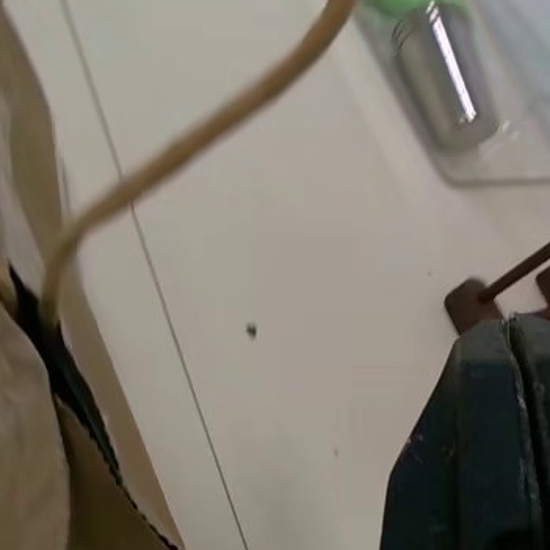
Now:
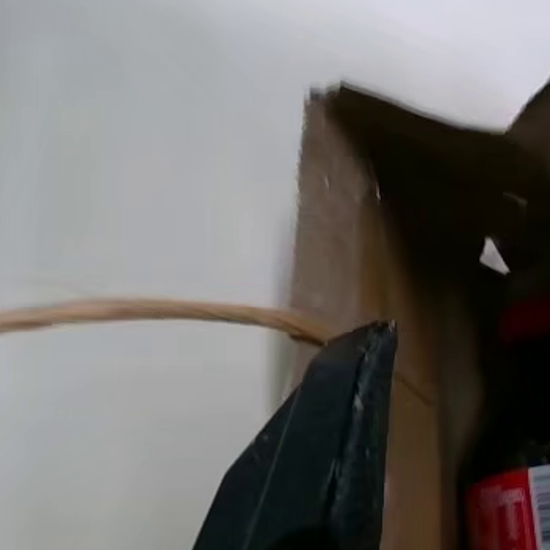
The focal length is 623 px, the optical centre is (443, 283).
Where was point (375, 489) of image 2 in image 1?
on the gripper
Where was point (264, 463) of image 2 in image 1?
on the gripper
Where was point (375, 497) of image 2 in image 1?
on the gripper
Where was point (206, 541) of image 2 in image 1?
on the gripper
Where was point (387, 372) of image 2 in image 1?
on the gripper
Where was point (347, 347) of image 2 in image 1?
on the gripper
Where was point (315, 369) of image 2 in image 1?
on the gripper
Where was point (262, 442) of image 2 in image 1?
on the gripper
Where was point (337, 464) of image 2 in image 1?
on the gripper
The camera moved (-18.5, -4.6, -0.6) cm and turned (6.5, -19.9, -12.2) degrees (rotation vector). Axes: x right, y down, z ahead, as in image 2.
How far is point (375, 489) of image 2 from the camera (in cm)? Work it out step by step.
Match in image 1: it moves with the camera, so can't triangulate
Depth by eye ≈ 7.6 cm
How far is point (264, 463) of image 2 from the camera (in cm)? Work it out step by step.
Match in image 1: it moves with the camera, so can't triangulate
Depth by eye ≈ 6.6 cm
